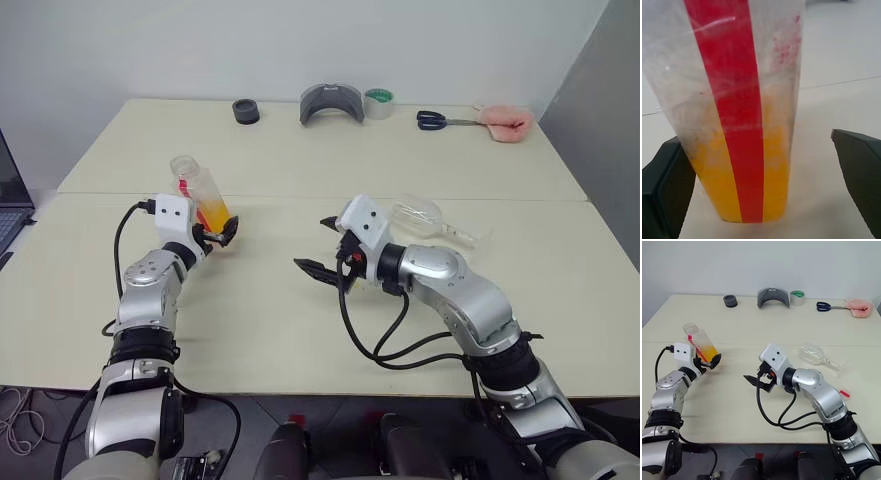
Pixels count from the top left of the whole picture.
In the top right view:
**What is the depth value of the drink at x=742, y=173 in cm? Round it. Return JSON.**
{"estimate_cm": 7}

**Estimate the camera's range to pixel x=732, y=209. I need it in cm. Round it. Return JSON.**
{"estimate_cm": 9}

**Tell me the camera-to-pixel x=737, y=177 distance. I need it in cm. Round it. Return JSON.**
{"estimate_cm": 7}

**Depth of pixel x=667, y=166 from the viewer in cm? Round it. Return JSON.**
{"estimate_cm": 6}

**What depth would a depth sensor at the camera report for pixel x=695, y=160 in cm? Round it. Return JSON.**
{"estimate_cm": 7}

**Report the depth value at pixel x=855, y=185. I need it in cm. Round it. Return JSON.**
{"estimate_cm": 8}

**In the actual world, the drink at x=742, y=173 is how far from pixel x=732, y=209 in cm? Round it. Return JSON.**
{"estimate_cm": 3}

